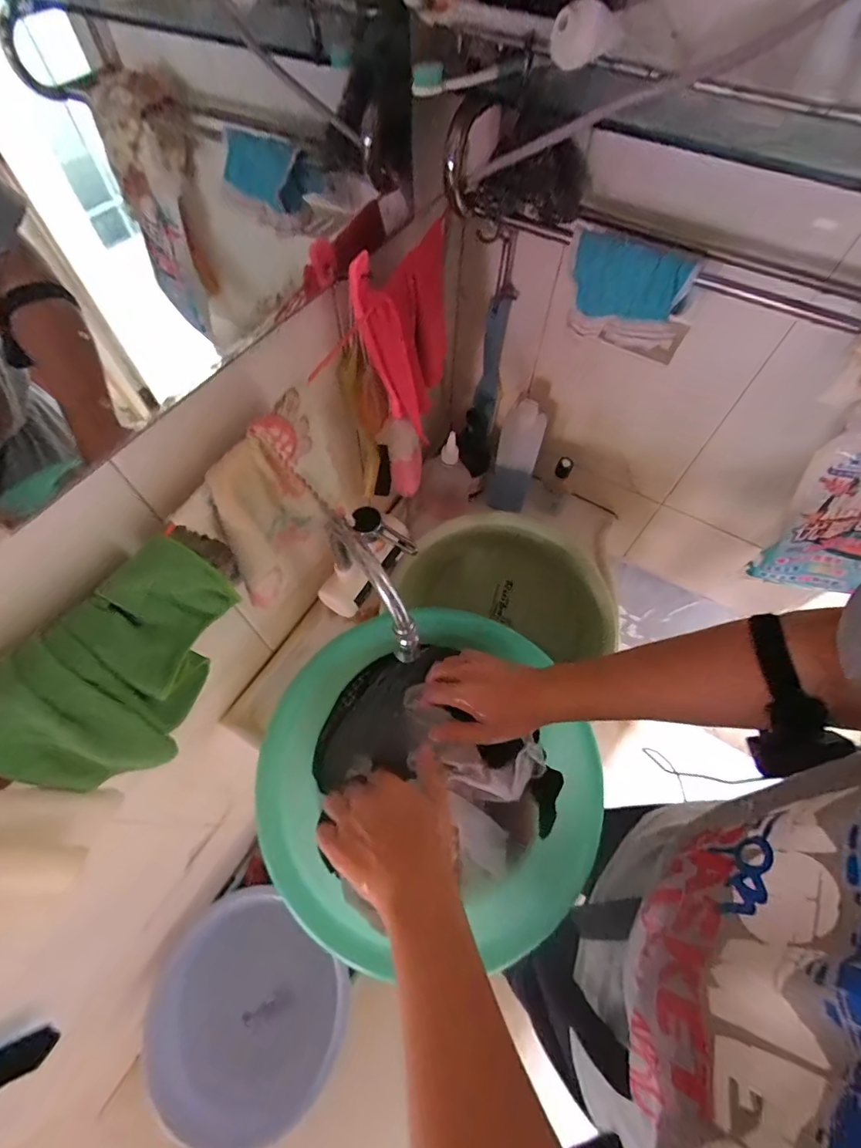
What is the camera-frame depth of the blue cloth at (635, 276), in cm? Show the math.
Edges: (572, 271), (698, 271)
Physical span across the line of sight: about 11.3 cm
Apparent span = 698 - 572 = 126 px
Focal length: about 460 px
Depth = focal length * physical span / apparent span = 460 * 11.3 / 126 = 41.3 cm
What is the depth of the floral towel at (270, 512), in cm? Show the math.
Edges: (214, 533), (348, 426)
Physical span across the line of sight: about 15.4 cm
Apparent span = sqrt((348 - 214)^2 + (533 - 426)^2) = 171 px
Depth = focal length * physical span / apparent span = 460 * 15.4 / 171 = 41.4 cm
